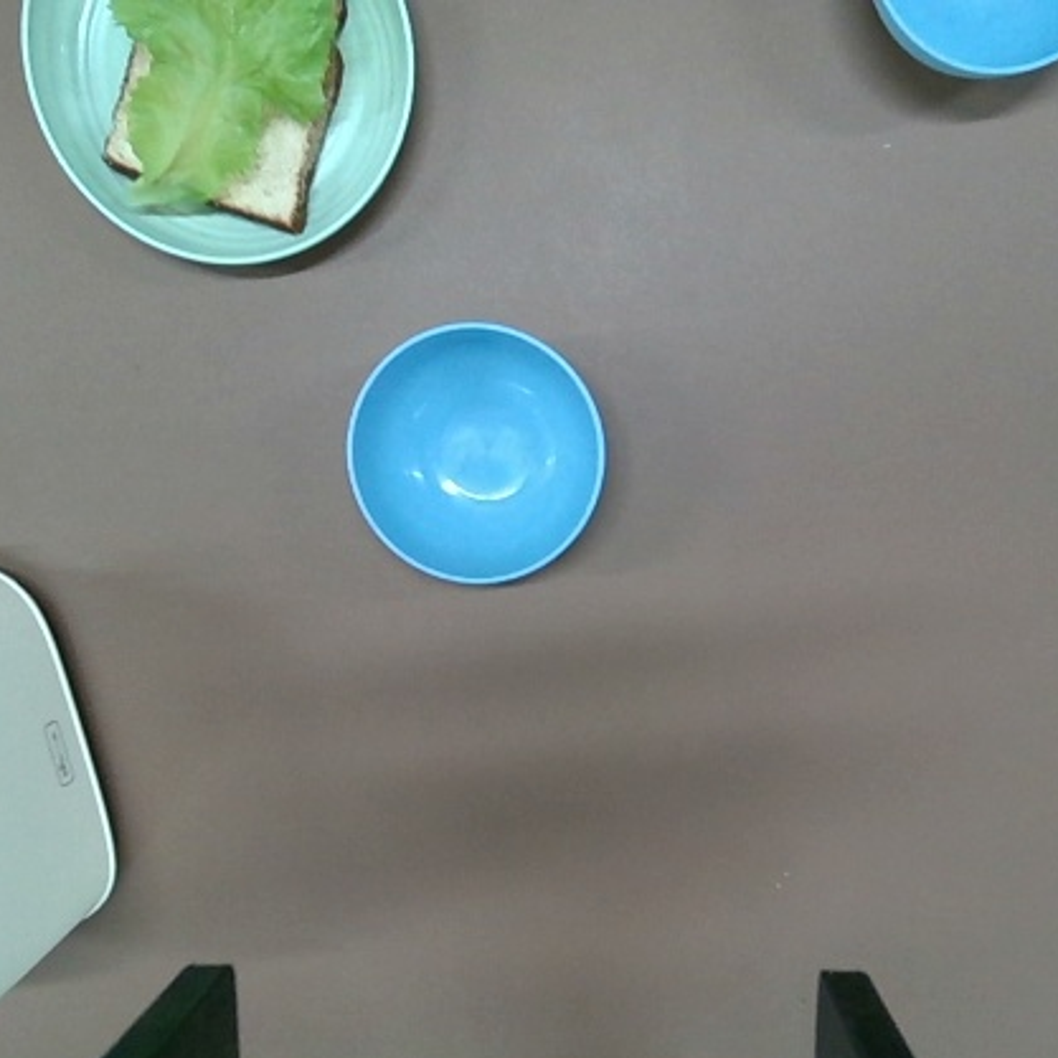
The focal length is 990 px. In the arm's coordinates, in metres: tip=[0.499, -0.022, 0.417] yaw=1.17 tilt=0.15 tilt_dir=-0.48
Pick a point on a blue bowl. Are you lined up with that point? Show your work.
Blue bowl: pixel (475, 432)
Going straight down, the gripper lands at: (584, 553)
Offset right in the image ≈ -0.059 m
Offset up in the image ≈ 0.072 m
Image right, in the arm's axes = (cos(yaw), sin(yaw)) = (cos(1.17), sin(1.17)) = (0.390, 0.921)
Image up, in the arm's axes = (-sin(yaw), cos(yaw)) = (-0.921, 0.390)
Move = offset right * image right + offset up * image up = -0.059 * (0.390, 0.921) + 0.072 * (-0.921, 0.390) = (-0.089, -0.026) m
New position = tip + move = (0.499, -0.022) + (-0.089, -0.026) = (0.410, -0.048) m
Length of the move = sqrt((-0.089)^2 + (-0.026)^2) = 0.093 m
Lined up (within 0.02 m)? 0.093 >= 0.02, so no
